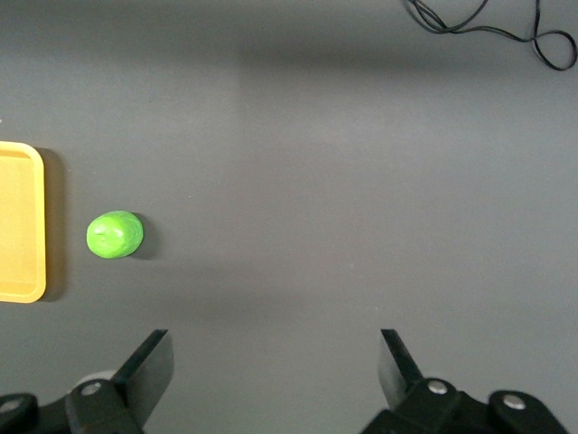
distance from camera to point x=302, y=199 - 22.6 inches
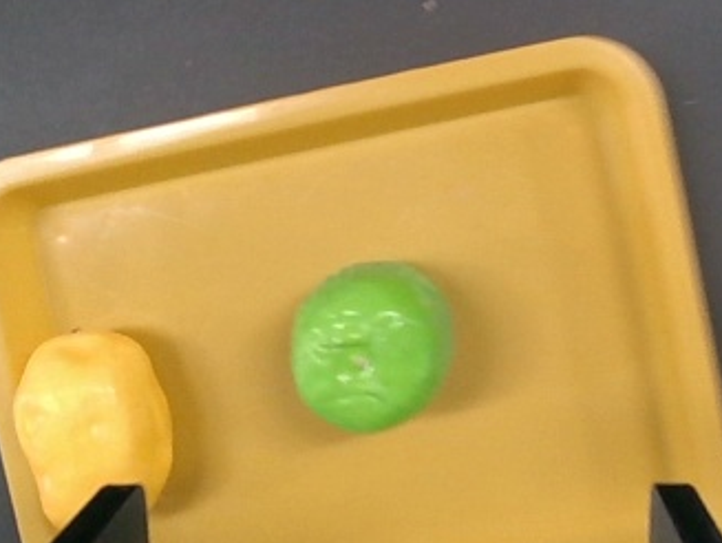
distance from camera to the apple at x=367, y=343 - 13.7 inches
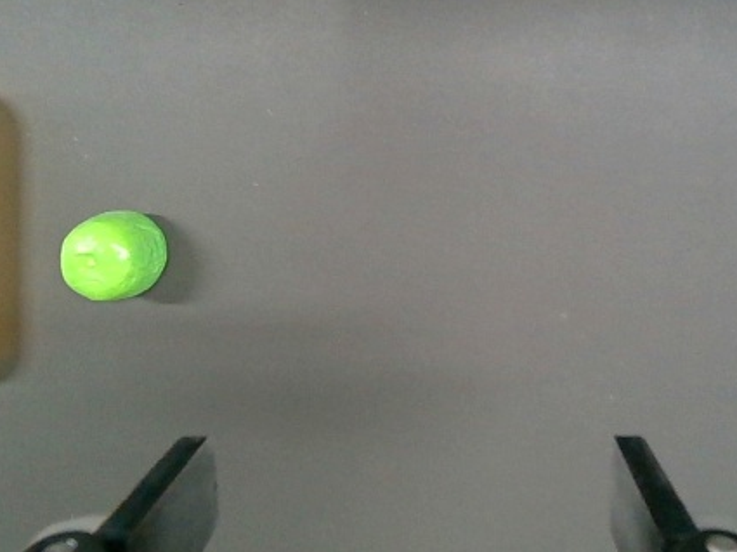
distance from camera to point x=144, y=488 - 5.3 inches
